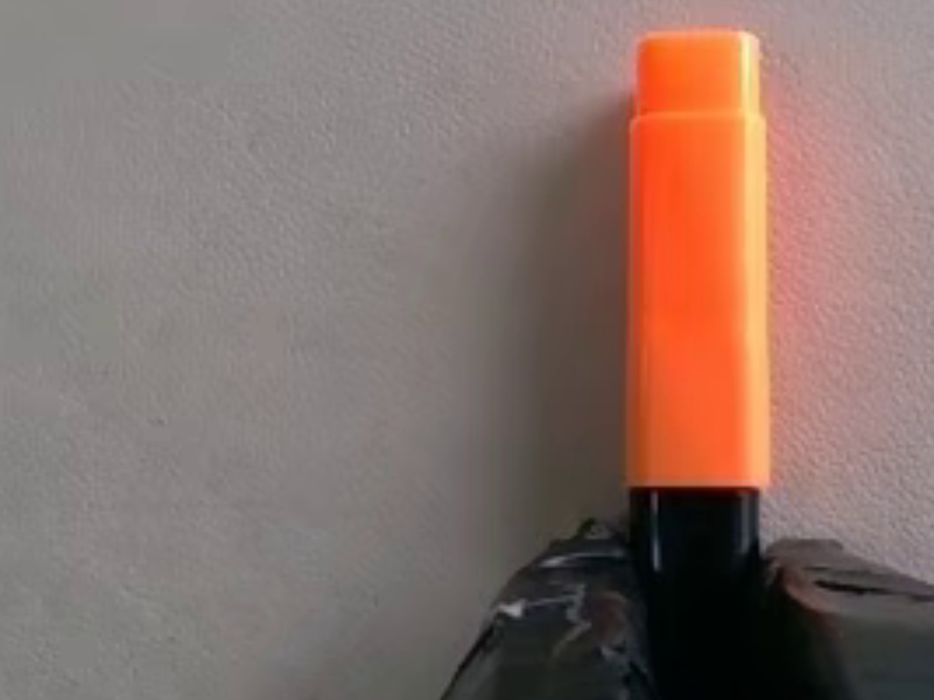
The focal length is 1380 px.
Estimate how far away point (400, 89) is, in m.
0.098
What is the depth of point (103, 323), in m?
0.099
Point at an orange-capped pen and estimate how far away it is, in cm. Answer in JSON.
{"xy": [697, 260], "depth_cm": 9.8}
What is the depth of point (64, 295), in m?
0.100
